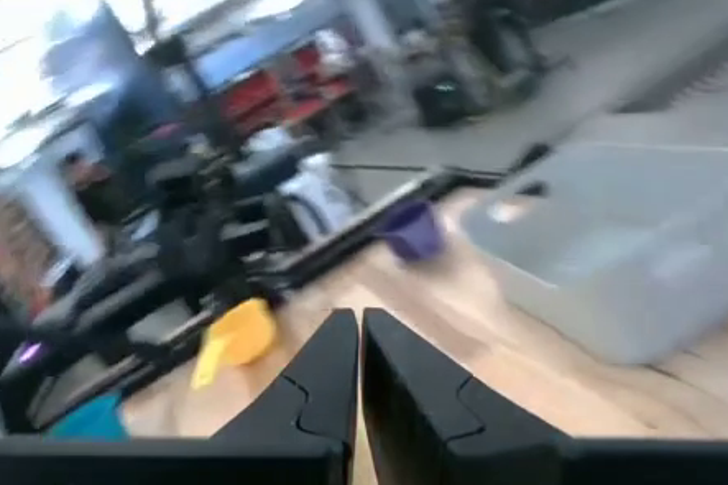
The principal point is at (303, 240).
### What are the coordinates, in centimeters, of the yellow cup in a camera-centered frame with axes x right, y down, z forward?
-8.6, 11.0, 62.7

